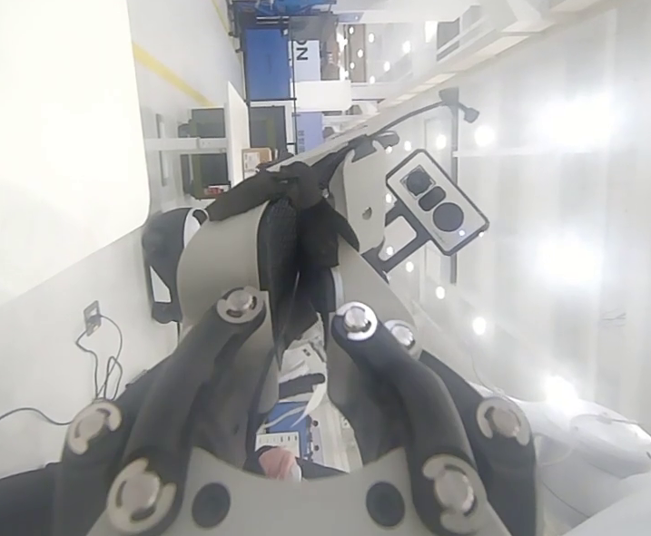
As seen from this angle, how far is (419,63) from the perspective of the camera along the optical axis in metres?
6.29

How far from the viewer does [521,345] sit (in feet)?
17.21

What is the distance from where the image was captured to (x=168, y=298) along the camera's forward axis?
235.9 cm

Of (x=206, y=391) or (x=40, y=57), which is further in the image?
(x=40, y=57)

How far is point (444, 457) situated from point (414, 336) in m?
0.03

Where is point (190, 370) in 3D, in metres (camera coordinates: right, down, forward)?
(-0.027, 0.020, 0.084)

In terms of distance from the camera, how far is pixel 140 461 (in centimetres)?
6.9

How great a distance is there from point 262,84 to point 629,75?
14.740 feet

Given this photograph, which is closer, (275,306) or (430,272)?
(275,306)

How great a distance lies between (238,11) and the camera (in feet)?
17.48

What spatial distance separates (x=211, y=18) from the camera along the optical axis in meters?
4.08

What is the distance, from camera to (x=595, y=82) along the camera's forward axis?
4.19m

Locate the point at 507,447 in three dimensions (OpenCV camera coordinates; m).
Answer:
(0.031, 0.029, 0.075)

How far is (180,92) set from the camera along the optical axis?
2.99 metres

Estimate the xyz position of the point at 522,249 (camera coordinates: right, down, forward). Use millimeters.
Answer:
(2435, -280, 5153)

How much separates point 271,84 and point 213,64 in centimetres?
177.0

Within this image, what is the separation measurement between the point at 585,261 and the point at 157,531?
204.29 inches

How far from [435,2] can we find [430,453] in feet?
21.46

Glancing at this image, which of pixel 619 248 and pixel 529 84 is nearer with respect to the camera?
pixel 619 248

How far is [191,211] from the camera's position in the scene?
2.38 metres

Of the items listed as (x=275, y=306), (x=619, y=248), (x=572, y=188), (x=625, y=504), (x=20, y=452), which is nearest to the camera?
(x=275, y=306)

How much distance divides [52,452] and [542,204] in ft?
16.65

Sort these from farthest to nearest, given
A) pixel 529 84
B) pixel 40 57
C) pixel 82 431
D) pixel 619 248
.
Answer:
pixel 529 84 → pixel 619 248 → pixel 40 57 → pixel 82 431
